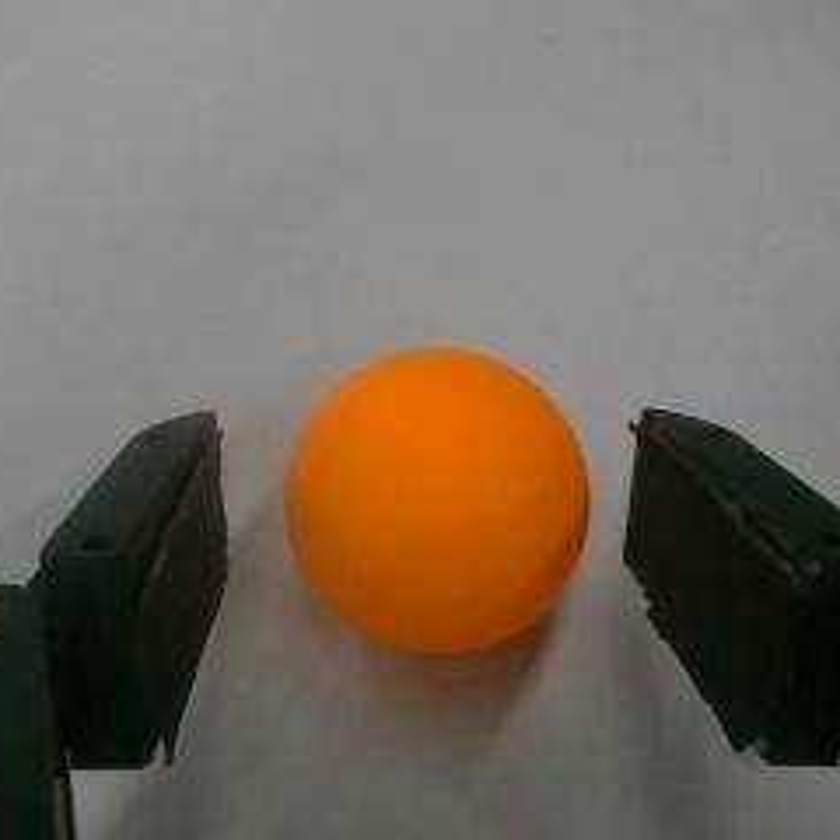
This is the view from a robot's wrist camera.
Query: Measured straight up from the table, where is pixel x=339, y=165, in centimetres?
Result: 0.0
